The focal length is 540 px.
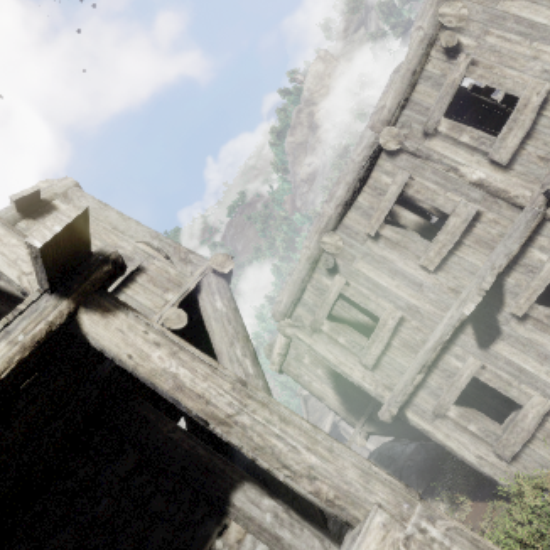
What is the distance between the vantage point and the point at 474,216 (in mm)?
10067

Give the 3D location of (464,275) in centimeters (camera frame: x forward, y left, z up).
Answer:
(1039, -321, 2)

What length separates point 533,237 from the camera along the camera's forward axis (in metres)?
9.80

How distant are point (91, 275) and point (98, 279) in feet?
0.20

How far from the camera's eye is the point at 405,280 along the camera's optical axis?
35.4 ft

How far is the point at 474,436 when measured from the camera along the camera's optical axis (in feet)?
36.2

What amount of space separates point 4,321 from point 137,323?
970 millimetres

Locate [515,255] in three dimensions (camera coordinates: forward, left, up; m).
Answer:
(9.89, -3.84, 0.36)

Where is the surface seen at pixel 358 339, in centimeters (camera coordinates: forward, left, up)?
(1151, -155, -128)

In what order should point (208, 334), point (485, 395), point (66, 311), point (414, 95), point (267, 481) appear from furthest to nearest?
point (485, 395), point (414, 95), point (208, 334), point (267, 481), point (66, 311)

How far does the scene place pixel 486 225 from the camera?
395 inches

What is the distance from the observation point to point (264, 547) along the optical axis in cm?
531

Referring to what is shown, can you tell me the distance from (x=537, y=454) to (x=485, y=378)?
1531 millimetres

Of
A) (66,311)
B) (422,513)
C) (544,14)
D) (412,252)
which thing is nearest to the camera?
(422,513)

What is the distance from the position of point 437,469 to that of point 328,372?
560 cm

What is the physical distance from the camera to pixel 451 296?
10.5 meters

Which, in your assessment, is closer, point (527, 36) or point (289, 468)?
point (289, 468)

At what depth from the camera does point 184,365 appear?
3.78 metres

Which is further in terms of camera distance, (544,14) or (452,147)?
(452,147)

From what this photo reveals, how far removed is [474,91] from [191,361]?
52.6 ft

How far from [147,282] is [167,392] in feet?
11.0

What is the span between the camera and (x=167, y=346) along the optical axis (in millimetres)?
3844

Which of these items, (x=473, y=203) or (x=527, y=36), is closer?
(x=527, y=36)
